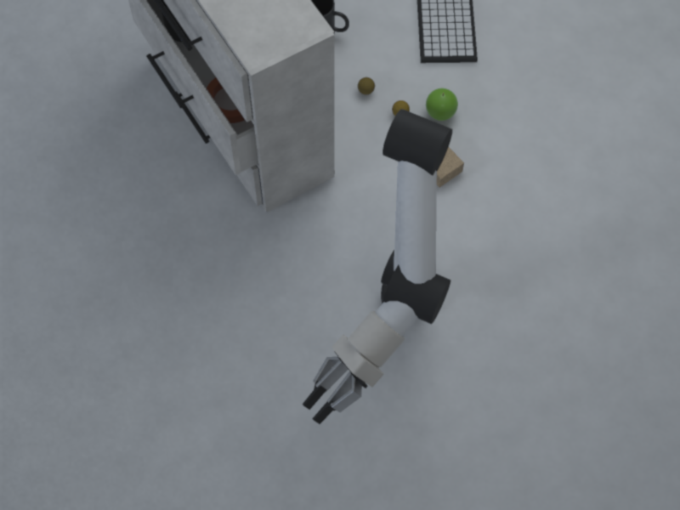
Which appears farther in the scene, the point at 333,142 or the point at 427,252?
the point at 333,142

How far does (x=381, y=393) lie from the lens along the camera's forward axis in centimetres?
234.0

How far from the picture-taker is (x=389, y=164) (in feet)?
8.458

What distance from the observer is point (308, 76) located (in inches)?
85.90

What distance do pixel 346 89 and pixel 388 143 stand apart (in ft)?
2.890

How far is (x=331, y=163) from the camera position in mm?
2505

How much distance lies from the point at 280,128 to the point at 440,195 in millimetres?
443

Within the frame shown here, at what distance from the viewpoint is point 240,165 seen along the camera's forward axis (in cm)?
234.3

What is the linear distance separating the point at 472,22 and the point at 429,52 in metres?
0.134

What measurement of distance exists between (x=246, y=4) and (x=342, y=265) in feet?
1.974

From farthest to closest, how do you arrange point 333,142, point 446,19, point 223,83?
point 446,19
point 333,142
point 223,83

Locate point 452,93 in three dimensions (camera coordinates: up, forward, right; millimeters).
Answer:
(354, 2591, 247)

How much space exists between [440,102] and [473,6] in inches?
12.62

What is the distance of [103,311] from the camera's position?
2419 mm

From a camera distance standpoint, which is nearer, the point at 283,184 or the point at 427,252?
the point at 427,252

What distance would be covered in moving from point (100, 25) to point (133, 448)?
1030 mm

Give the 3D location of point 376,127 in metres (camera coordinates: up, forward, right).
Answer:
(0.282, 2.620, 0.082)

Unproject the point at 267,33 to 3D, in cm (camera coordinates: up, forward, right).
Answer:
(39.7, 211.6, -13.0)

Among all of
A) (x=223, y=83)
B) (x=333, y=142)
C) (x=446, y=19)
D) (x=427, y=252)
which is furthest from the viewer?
(x=446, y=19)

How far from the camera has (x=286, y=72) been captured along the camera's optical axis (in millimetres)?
2130

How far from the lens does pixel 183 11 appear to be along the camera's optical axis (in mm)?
2248

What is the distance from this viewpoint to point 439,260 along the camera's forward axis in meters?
2.473

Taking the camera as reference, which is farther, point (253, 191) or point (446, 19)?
point (446, 19)
